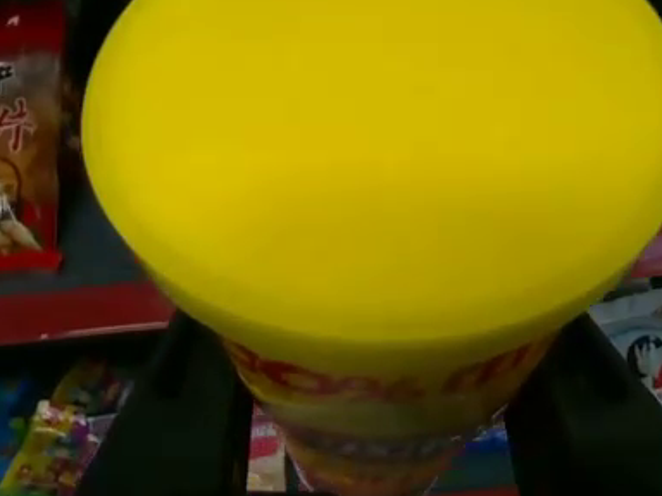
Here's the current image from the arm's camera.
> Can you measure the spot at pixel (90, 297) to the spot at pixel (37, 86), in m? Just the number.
0.221
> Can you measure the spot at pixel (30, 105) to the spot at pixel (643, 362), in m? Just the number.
0.782
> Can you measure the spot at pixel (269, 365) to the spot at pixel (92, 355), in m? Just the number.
0.952
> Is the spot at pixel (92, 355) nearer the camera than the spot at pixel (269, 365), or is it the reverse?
spot at pixel (269, 365)
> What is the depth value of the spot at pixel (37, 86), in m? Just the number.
0.516
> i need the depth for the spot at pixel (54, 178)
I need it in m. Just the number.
0.510
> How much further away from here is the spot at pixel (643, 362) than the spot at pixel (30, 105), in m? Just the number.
0.241
